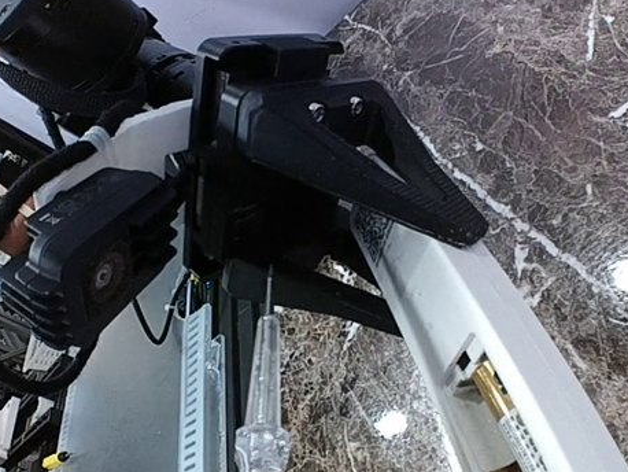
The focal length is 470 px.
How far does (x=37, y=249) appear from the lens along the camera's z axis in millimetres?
100

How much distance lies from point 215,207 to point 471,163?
20.6 centimetres

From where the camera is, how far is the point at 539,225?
250mm

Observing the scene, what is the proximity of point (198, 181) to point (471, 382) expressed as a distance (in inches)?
4.60

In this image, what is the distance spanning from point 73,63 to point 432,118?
10.83 inches

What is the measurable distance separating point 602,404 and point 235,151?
191 mm

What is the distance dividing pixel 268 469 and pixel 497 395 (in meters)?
0.06

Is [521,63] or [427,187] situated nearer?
[427,187]

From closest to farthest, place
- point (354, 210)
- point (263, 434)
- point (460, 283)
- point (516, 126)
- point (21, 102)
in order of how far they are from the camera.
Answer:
point (263, 434)
point (460, 283)
point (354, 210)
point (516, 126)
point (21, 102)

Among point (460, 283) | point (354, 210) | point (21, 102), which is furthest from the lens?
point (21, 102)

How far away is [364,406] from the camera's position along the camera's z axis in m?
0.28

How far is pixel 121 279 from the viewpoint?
126 millimetres

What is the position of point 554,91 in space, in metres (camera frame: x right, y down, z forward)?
(0.164, -0.097, 0.281)

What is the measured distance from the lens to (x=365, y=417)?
272 millimetres

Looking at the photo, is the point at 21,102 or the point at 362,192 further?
the point at 21,102

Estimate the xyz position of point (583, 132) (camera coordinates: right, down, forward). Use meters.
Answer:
(0.165, -0.063, 0.252)

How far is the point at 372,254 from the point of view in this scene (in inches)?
6.78

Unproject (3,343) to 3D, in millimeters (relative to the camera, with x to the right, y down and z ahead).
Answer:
(-2281, 789, 2878)

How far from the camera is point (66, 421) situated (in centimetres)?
63.6

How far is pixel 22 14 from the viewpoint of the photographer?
0.454 ft

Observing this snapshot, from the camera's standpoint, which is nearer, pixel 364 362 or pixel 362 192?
pixel 362 192

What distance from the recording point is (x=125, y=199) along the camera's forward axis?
0.390ft

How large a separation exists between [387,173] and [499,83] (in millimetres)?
241
